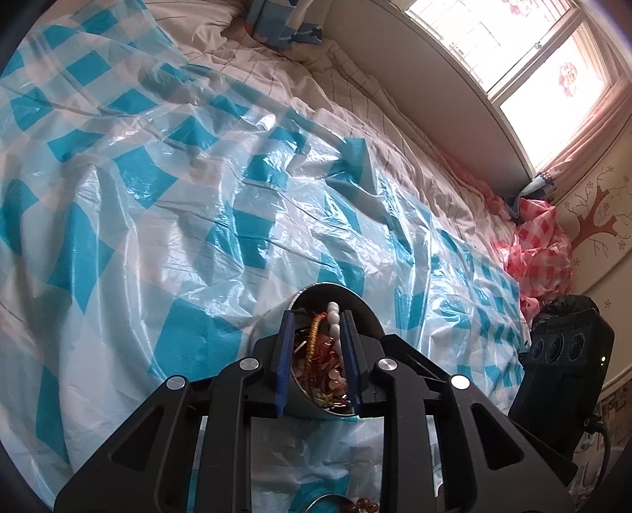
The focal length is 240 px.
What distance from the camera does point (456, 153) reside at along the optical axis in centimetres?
90.4

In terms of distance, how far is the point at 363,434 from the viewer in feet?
0.53

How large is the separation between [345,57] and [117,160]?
85.1cm

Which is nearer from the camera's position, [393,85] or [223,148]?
[223,148]

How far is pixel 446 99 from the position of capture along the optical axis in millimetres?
735

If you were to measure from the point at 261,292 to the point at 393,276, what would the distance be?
185mm

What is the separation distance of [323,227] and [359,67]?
790 mm

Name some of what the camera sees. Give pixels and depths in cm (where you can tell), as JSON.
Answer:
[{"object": "blue-checked plastic sheet", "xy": [198, 221], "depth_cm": 18.3}, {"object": "gold cord", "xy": [314, 332]}]

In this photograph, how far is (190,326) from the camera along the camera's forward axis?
5.34 inches

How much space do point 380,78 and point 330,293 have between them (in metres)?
0.90

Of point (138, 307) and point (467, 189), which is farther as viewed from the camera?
point (467, 189)

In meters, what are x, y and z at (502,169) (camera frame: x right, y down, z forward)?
(0.977, -0.457, 0.924)

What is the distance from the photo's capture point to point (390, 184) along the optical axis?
0.46 metres

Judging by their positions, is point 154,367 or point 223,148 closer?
point 154,367

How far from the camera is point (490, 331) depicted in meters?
0.37

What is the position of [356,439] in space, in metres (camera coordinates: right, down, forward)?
(0.034, 0.149, 0.156)

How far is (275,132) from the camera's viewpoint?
13.56 inches

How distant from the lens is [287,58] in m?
0.59
